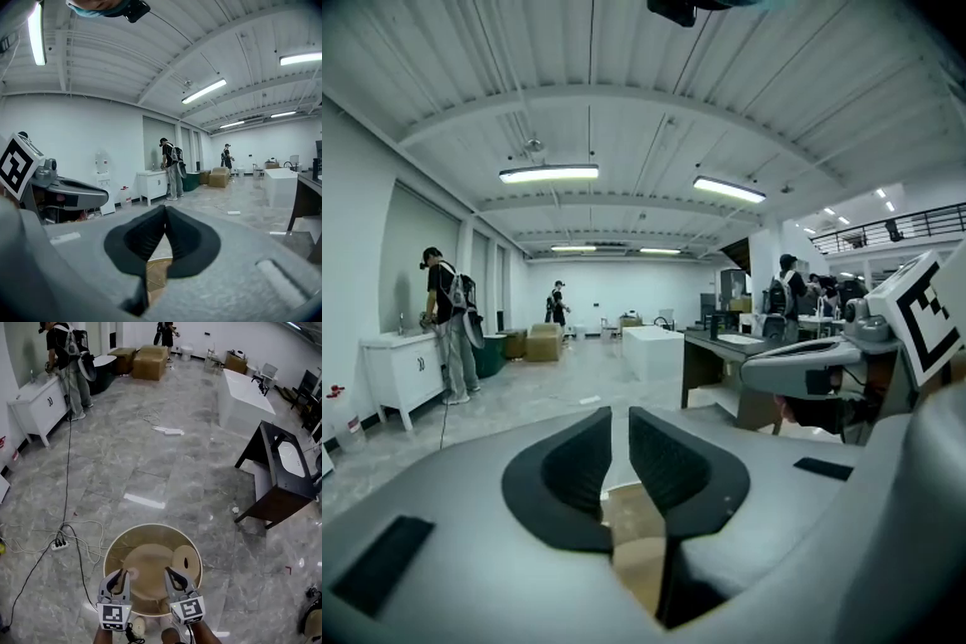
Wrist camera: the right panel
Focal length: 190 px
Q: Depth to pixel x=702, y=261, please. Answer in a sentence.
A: It's 5.45 m away.
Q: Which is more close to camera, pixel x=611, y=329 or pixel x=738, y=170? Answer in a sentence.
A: The nearer one is pixel x=738, y=170.
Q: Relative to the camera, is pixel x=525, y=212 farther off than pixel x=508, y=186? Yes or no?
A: yes
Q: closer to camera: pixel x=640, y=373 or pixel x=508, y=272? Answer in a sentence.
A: Pretty sure it's pixel x=640, y=373.
